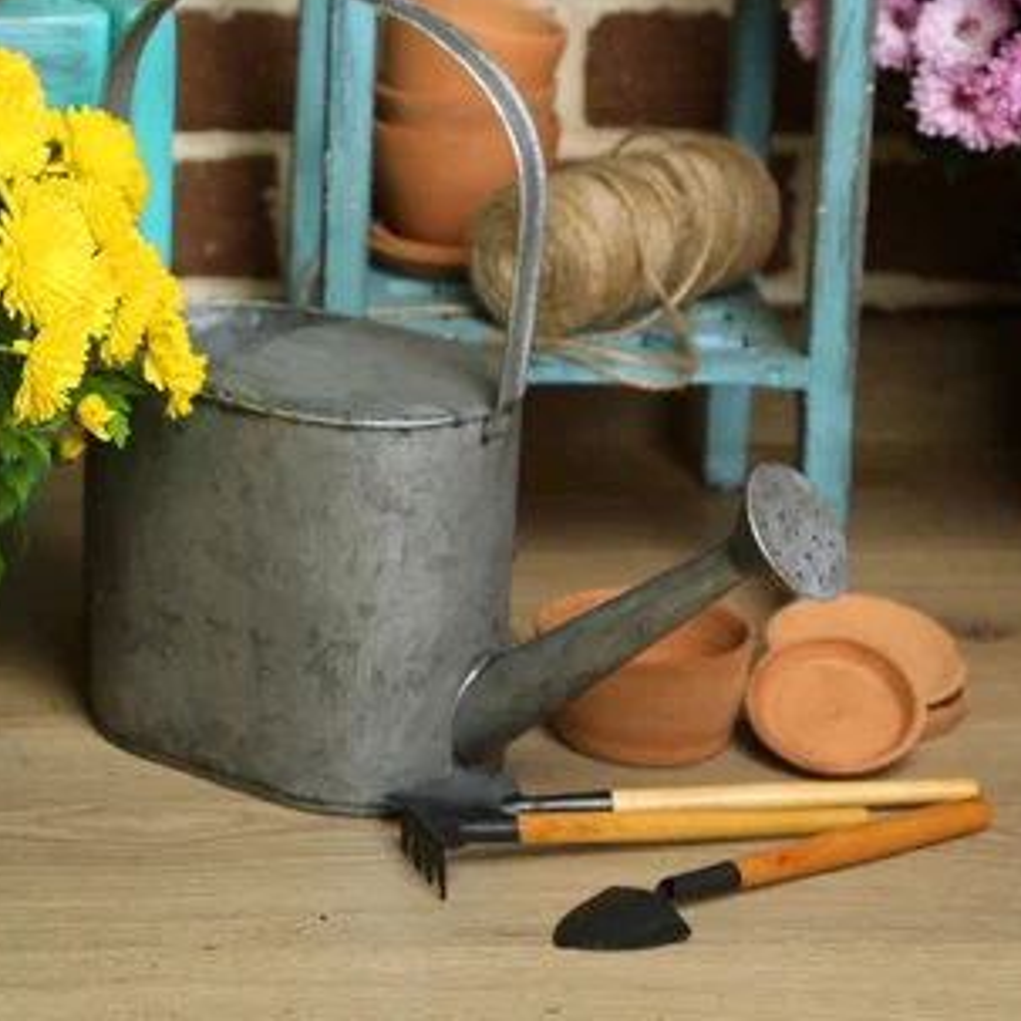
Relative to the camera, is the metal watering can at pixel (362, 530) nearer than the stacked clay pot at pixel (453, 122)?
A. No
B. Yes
B
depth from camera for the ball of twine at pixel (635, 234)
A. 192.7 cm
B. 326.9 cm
A
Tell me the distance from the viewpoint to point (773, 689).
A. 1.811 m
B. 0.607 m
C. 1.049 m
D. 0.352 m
A
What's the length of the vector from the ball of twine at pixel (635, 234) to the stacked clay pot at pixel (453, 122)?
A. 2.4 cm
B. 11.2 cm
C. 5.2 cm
B
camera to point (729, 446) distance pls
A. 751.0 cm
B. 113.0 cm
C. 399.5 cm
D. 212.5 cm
D
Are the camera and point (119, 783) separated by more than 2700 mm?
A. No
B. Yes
A
